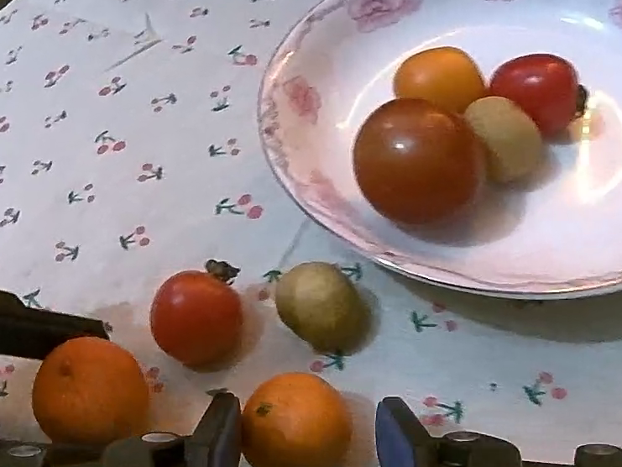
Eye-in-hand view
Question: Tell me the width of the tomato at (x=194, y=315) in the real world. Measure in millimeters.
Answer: About 30 millimeters.

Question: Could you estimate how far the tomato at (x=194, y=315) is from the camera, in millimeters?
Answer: About 187 millimeters.

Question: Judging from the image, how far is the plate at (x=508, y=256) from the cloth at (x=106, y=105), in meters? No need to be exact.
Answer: About 0.20 meters.

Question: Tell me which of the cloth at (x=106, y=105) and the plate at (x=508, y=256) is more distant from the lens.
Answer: The cloth.

